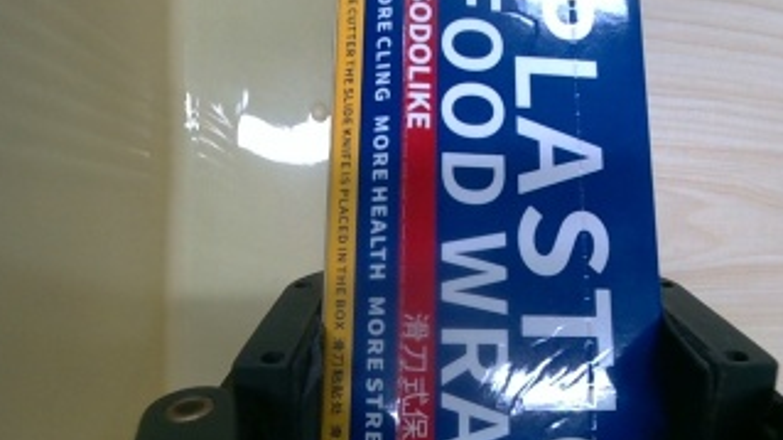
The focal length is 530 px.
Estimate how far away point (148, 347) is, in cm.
23.9
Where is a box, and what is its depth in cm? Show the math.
Position in the image: (492, 436)
Edges: (327, 275), (656, 275)
Apparent span = 656 − 327 = 329 px
Real span ≈ 5.3 cm
Distance from the camera = focal length × real span / apparent span = 530 × 5.3 / 329 = 8.5 cm
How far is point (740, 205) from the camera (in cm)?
30.6
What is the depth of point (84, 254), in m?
0.18
